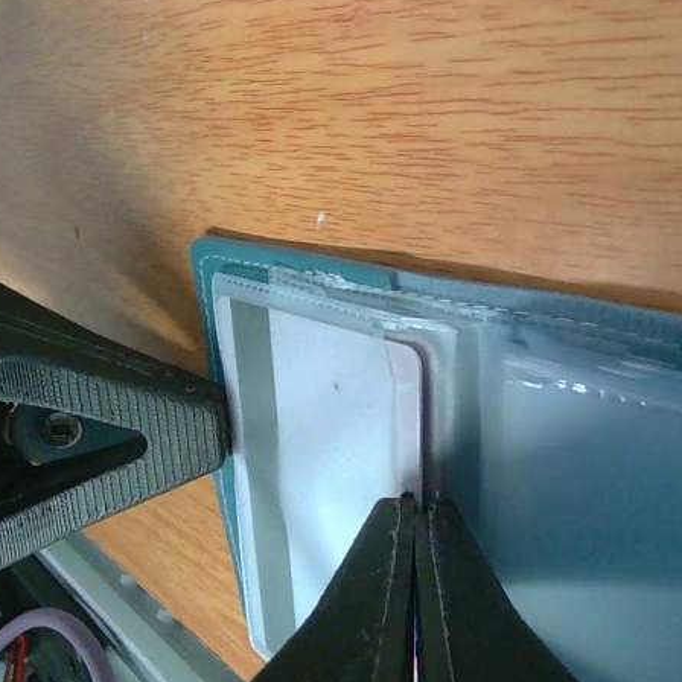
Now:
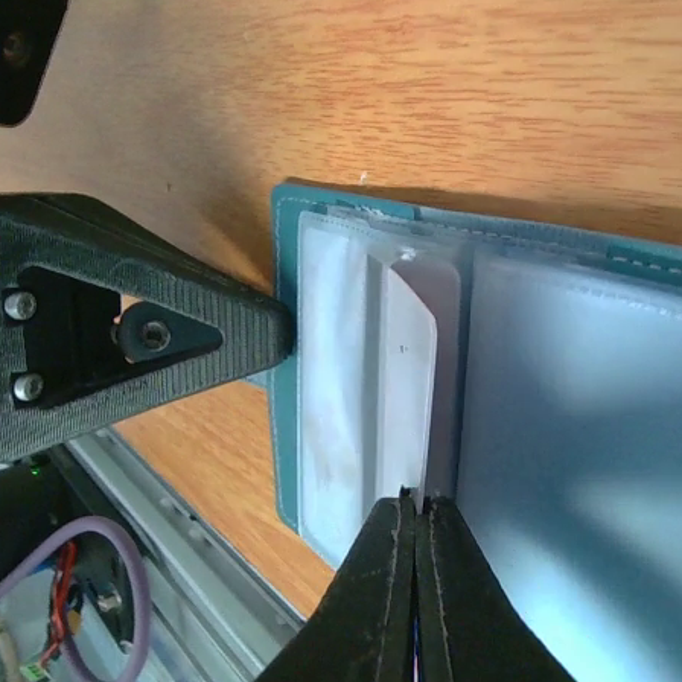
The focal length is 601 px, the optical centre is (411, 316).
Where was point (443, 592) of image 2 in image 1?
on the gripper
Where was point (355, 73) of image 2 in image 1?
[296, 82]
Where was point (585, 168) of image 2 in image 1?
[649, 206]
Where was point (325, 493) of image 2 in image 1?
hidden
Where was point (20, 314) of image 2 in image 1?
out of view
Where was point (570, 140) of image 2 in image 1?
[623, 167]
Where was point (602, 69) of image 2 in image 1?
[670, 61]
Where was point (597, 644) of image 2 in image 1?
out of view
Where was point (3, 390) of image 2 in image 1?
out of view
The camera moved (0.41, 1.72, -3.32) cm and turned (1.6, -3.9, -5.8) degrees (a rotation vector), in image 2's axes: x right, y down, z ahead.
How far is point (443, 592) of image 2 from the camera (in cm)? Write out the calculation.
Match in image 1: it moves with the camera, so can't triangulate
Estimated depth ~ 6.4 cm
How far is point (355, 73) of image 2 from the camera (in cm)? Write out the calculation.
Match in image 1: (296, 82)
Lens distortion: small
Without the rotation = (296, 82) rotated by (-1.6, 3.9, 5.8) degrees = (362, 95)
Shift in y = 95 - 73 = 22 px
Pixels from centre = 95 - 316 = -221 px
Depth = (focal length * move down - pixels from centre * move ahead) / shift = (601 * 1.72 - (-221) * (-3.32)) / 22 = (1033.72 - 733.72) / 22 = 300 / 22 = 13.6 cm
